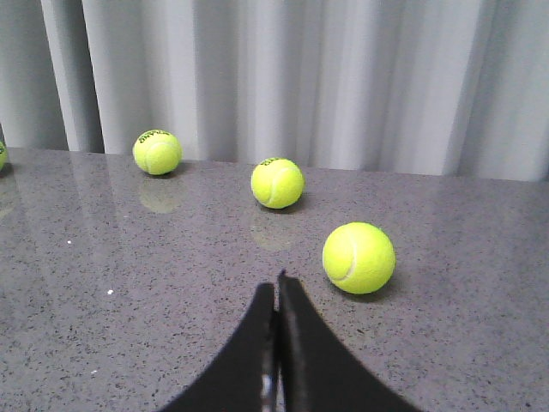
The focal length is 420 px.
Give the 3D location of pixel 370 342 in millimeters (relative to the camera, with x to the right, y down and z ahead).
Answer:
(81, 120, 348)

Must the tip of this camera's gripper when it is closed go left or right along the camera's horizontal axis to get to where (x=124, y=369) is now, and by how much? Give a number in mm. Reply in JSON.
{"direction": "left", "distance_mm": 112}

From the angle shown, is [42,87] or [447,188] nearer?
[447,188]

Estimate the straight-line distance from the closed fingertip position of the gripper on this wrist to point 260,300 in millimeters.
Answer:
19

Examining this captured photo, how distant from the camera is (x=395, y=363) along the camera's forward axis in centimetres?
33.0

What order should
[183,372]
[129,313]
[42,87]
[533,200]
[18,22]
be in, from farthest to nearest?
[42,87] > [18,22] > [533,200] > [129,313] > [183,372]

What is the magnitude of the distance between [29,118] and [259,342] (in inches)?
30.51

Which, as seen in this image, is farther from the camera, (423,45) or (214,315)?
(423,45)

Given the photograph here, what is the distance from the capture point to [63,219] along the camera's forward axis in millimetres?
517

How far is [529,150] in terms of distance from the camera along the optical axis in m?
0.659

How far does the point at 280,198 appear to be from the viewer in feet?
1.738

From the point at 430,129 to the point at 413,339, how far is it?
406mm

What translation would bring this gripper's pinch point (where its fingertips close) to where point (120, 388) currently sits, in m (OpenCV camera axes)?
(-0.110, 0.104, 0.185)

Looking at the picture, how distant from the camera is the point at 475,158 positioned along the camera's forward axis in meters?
0.699

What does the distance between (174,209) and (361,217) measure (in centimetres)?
24.2

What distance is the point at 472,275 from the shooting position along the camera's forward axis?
17.29 inches

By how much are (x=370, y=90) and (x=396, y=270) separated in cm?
31.3

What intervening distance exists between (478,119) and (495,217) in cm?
19.2

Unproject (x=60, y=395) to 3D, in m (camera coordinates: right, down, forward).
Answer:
(-0.147, 0.138, 0.295)

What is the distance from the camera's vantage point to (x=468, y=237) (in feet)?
1.668

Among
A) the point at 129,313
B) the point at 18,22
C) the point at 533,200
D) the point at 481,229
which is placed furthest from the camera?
the point at 18,22

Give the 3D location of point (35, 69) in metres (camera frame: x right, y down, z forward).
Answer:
(-0.385, -0.205, 0.694)

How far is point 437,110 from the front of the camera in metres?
0.650

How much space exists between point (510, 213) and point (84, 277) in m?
0.528

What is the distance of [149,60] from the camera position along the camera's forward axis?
67.1 centimetres

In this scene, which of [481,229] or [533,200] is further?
[533,200]

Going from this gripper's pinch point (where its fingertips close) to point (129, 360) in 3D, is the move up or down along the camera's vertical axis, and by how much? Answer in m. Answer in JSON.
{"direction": "down", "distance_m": 0.093}
